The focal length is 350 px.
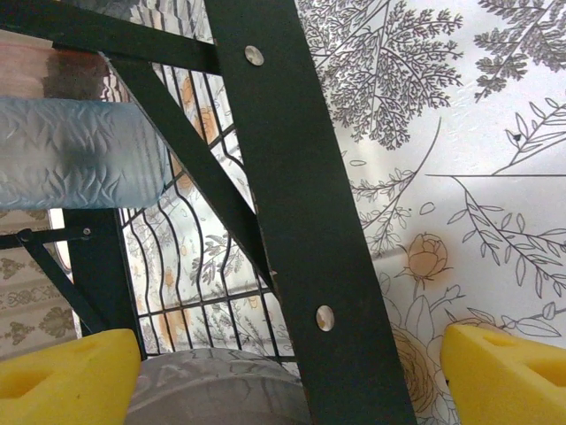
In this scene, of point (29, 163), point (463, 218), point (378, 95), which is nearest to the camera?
point (463, 218)

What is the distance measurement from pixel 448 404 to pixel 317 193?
104 millimetres

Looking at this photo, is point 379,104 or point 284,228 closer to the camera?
point 284,228

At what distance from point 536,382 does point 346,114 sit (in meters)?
0.129

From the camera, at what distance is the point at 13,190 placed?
209 millimetres

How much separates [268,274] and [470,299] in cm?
8.1

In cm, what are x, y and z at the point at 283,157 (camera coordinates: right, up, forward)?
(-0.1, 1.9, 11.7)

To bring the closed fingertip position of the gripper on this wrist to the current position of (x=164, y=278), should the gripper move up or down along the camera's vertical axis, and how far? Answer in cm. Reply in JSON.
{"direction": "down", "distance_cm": 3.1}

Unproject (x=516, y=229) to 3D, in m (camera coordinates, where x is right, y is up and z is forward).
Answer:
(0.079, -0.006, 0.117)

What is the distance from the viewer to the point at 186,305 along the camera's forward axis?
313 mm

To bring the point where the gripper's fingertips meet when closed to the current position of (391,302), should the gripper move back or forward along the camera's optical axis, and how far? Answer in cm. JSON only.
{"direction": "forward", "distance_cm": 6.3}

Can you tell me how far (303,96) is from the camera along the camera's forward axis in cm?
13.3

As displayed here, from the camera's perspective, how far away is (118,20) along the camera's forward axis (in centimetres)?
9.7

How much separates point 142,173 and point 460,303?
0.223 m

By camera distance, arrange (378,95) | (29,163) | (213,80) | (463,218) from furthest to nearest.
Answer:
(213,80) → (29,163) → (378,95) → (463,218)

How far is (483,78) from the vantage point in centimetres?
12.0

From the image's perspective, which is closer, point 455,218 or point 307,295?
point 307,295

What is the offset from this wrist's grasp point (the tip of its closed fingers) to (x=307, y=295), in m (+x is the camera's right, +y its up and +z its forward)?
(0.005, 0.010, 0.012)

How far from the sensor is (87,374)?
71 millimetres

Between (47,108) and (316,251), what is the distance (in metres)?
0.205

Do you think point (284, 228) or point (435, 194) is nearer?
point (284, 228)

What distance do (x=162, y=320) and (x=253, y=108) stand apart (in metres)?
0.309

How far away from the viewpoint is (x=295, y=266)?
4.17 inches

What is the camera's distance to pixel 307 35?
0.578 feet

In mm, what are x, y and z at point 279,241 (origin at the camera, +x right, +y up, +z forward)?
(-2, -9, 106)

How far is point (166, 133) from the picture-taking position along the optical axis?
0.325ft

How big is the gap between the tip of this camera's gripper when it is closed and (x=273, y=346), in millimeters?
140
